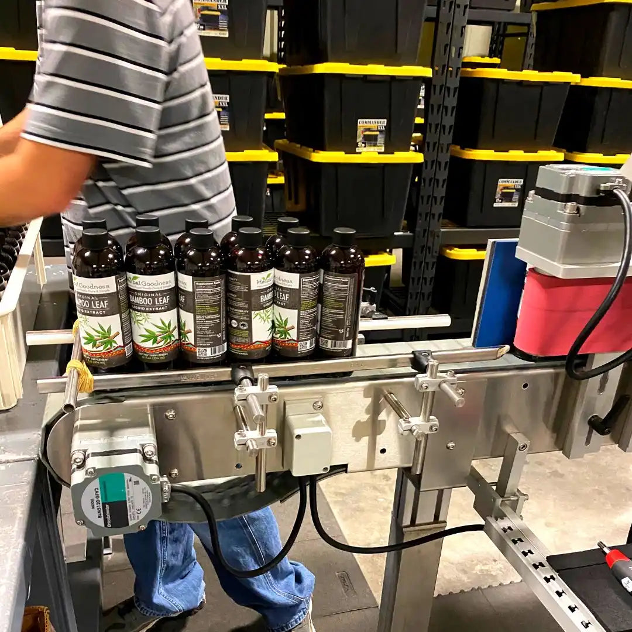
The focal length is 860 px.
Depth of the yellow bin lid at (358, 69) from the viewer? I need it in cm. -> 260.3 cm
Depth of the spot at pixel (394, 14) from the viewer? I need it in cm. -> 256.9 cm
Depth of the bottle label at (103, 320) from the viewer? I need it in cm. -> 130.9 cm
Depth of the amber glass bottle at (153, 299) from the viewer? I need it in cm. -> 132.3 cm
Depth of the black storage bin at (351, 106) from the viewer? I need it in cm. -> 268.8 cm
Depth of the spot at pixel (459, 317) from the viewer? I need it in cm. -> 335.9 cm
